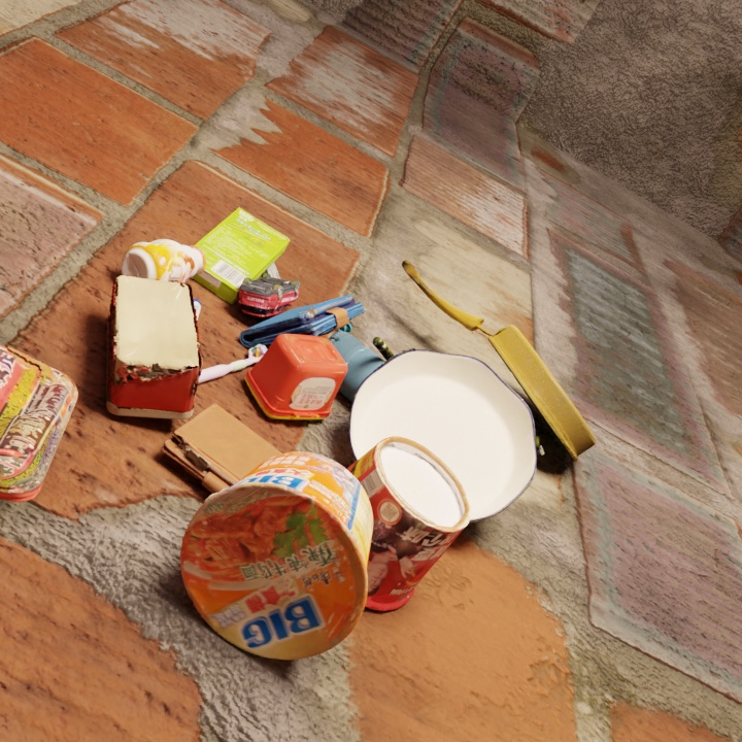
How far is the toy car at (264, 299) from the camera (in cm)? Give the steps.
Edges: (237, 296), (298, 296)
Physical span ≈ 7.5 cm
Span in pixels = 298 - 237 = 61 px
Focal length ≈ 950 px
Depth = focal length × physical span / span in pixels = 950 × 7.5 / 61 = 116.8 cm
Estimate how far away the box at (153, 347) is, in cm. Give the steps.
Edges: (159, 280), (150, 418)
Physical span ≈ 13.8 cm
Span in pixels = √((159 - 150)² + (418 - 280)²) = 138 px
Depth = focal length × physical span / span in pixels = 950 × 13.8 / 138 = 95.0 cm
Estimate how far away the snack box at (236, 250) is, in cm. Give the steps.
Edges: (203, 286), (267, 224)
Physical span ≈ 11.5 cm
Span in pixels = √((267 - 203)² + (286 - 224)²) = 89 px
Depth = focal length × physical span / span in pixels = 950 × 11.5 / 89 = 122.8 cm
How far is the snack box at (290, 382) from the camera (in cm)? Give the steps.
Edges: (245, 374), (346, 374)
Physical span ≈ 11.1 cm
Span in pixels = 346 - 245 = 101 px
Depth = focal length × physical span / span in pixels = 950 × 11.1 / 101 = 104.4 cm
